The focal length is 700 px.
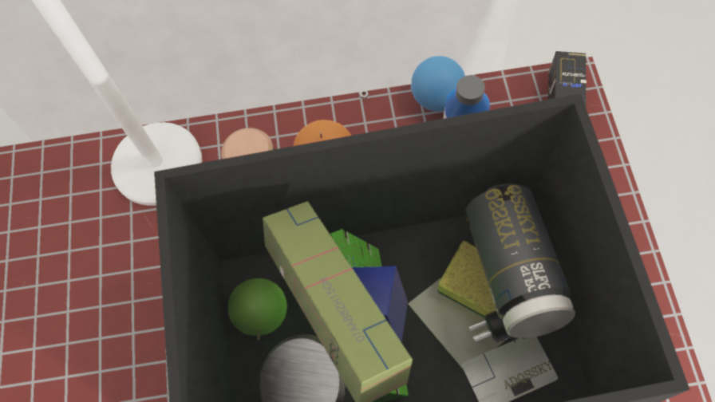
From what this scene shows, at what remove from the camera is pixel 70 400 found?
0.75 metres

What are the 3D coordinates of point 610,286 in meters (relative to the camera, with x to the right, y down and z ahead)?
(0.220, 0.074, 0.608)

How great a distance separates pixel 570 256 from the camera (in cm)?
70.4

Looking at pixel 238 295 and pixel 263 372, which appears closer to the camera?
pixel 263 372

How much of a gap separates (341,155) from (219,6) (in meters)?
0.60

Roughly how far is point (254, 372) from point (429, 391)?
0.614 feet

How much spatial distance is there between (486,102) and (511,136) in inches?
5.06

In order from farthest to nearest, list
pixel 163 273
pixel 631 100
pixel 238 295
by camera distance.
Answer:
pixel 631 100
pixel 238 295
pixel 163 273

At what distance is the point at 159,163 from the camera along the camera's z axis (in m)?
0.84

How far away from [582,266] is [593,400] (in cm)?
18.6

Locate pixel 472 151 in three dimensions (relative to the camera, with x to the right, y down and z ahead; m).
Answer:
(0.109, -0.047, 0.665)

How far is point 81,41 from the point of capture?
62.8cm

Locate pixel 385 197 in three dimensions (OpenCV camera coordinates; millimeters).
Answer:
(29, -4, 724)

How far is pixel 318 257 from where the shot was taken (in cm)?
59.7

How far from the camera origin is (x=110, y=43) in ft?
3.83

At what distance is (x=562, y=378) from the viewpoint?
0.73 metres

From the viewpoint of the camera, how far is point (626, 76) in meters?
1.97

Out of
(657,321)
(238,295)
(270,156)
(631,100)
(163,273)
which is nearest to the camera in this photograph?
(657,321)

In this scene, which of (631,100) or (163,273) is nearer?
(163,273)

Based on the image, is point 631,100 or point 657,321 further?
point 631,100

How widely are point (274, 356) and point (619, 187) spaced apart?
1.482ft

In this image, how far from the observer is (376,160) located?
2.118 ft

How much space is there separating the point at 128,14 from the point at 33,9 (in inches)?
5.47
